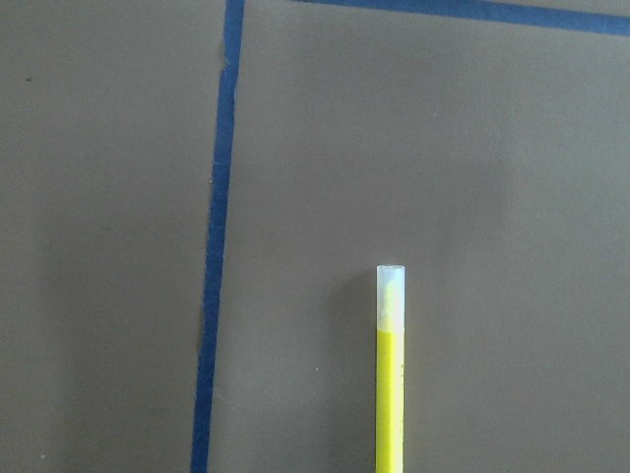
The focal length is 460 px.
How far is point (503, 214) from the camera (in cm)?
26.0
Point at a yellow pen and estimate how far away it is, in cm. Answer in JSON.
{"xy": [390, 276], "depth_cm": 25.3}
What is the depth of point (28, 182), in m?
0.255
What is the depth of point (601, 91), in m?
0.255
